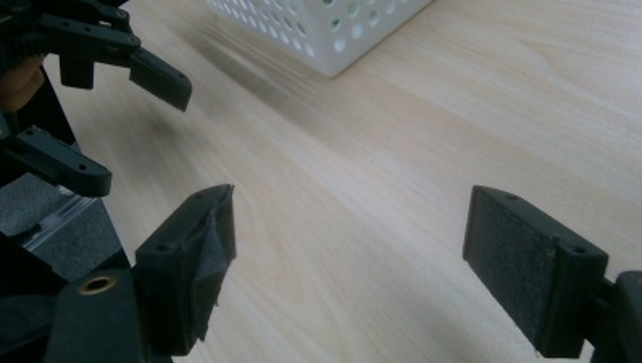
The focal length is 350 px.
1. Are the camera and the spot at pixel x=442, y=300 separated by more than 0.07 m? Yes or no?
Yes.
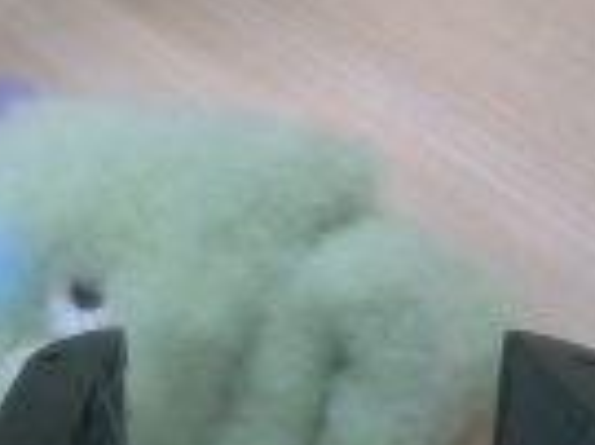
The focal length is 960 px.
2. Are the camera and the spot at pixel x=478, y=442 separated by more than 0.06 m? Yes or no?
Yes.
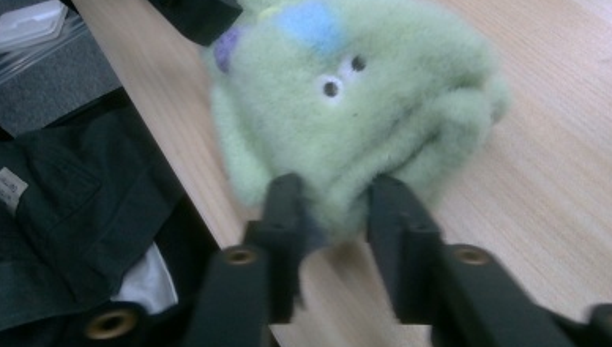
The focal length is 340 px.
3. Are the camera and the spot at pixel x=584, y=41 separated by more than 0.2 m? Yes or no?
No.
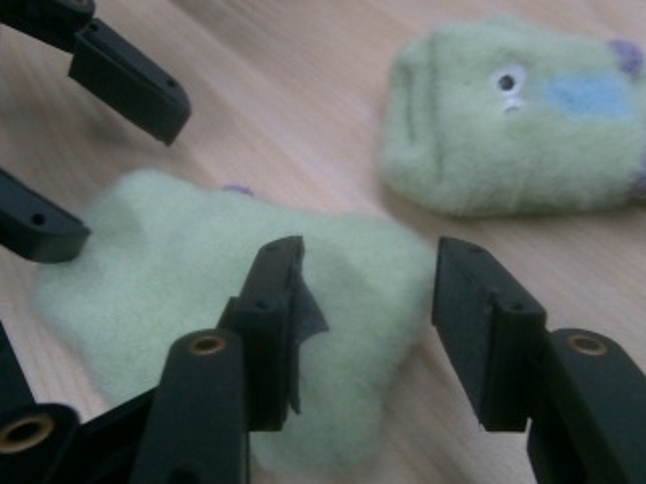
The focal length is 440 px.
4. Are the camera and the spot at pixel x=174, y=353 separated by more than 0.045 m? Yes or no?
Yes.
